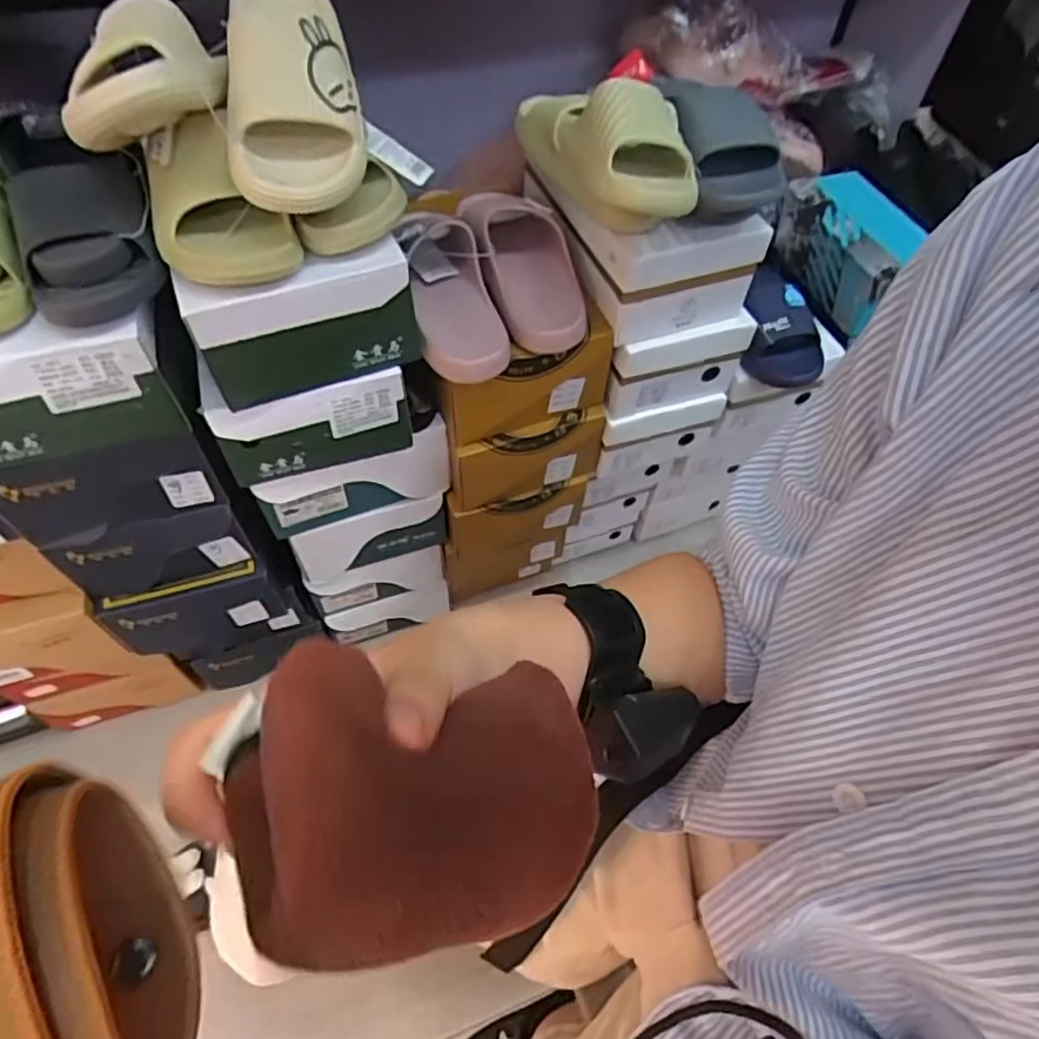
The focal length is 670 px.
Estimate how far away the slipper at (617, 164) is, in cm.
67.8
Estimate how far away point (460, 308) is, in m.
0.669
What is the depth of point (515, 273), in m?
0.708
